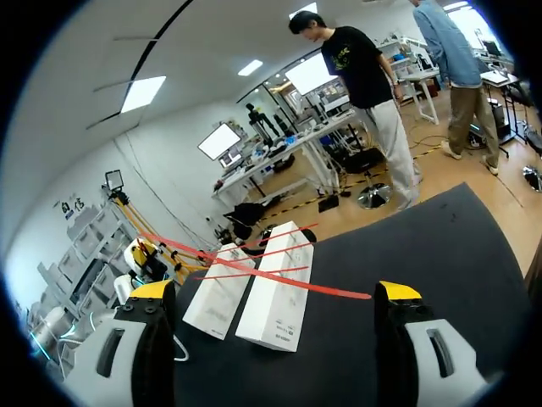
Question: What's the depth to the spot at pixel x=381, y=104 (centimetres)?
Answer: 83.7 centimetres.

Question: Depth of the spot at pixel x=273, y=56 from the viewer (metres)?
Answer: 3.500 metres.

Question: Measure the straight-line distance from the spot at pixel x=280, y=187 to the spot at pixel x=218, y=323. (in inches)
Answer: 116.6 inches.

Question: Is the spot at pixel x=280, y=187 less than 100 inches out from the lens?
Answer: No.

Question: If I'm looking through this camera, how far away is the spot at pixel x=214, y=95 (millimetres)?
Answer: 3953 millimetres.

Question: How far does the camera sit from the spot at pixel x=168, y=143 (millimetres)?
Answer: 2768 millimetres.

